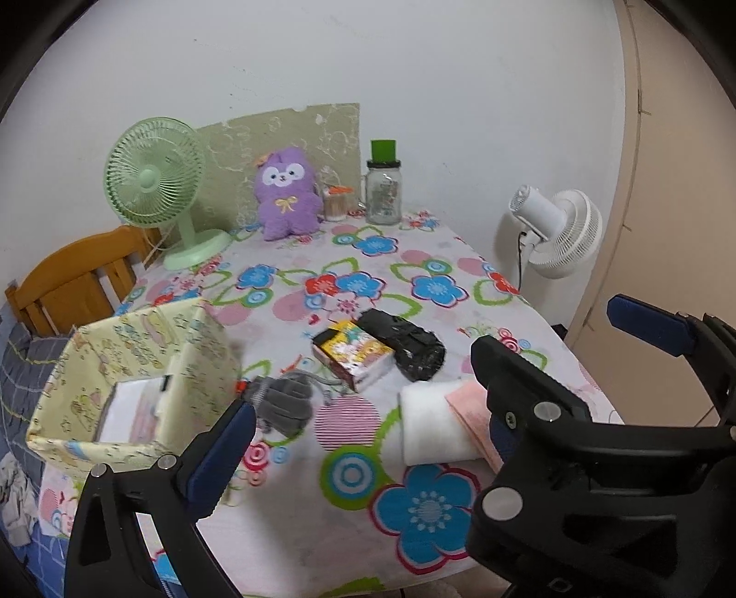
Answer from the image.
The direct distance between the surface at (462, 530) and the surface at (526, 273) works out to 1.043m.
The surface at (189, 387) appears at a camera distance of 0.162m.
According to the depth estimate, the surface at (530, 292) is 1.051m from the camera.
